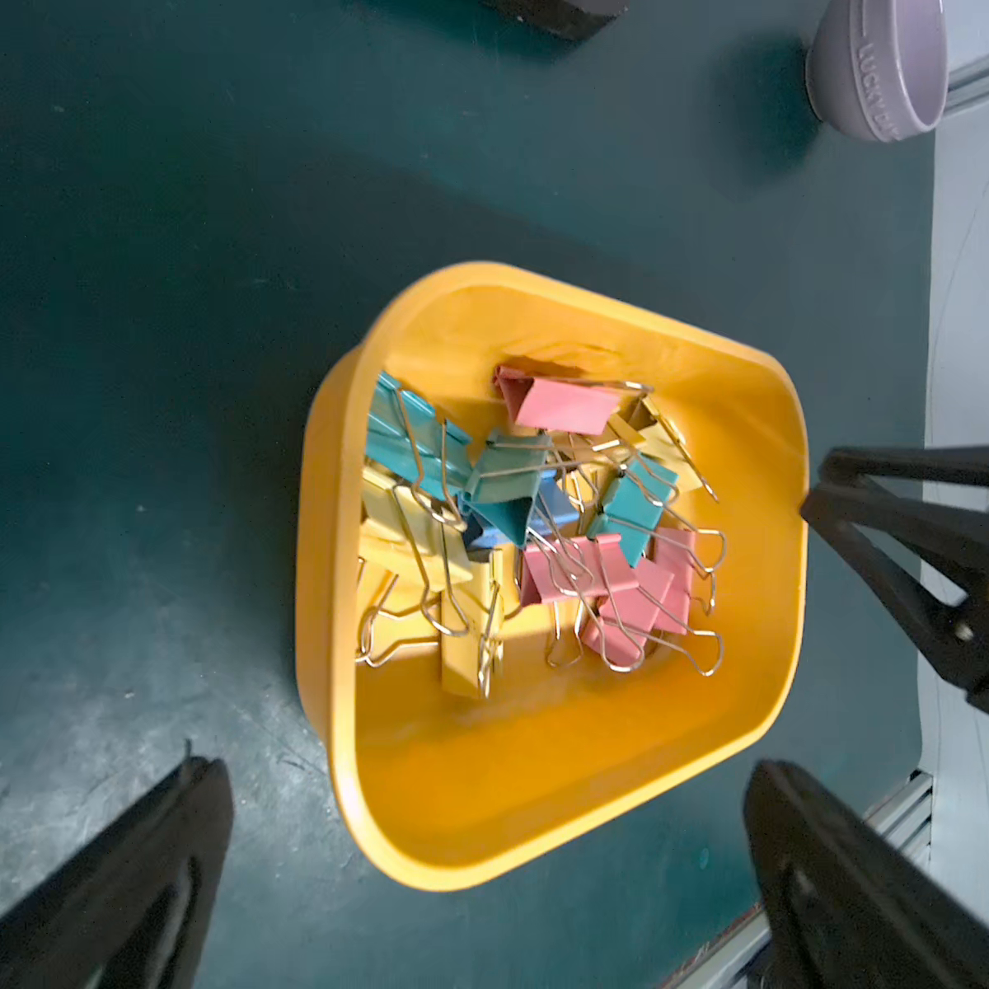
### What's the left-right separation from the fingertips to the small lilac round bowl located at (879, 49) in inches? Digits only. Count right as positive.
+9.3

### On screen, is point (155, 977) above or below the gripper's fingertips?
below

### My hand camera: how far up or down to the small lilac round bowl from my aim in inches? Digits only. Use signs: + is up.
+6.1

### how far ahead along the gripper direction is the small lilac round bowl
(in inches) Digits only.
13.6

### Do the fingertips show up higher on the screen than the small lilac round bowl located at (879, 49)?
no

